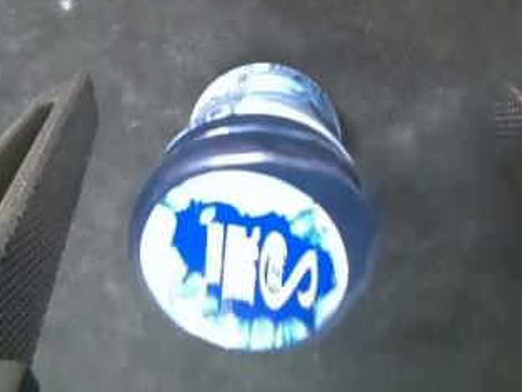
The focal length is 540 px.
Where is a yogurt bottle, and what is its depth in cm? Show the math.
Location: (252, 214)
Edges: (165, 151), (364, 281)
Apparent span = sqrt((364 - 165)**2 + (281 - 151)**2) = 238 px
Physical span ~ 4.6 cm
Distance from the camera = focal length * physical span / apparent span = 540 * 4.6 / 238 = 10.4 cm
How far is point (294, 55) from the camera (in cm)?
17.3
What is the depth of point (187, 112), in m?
0.180
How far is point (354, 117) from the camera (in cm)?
17.6
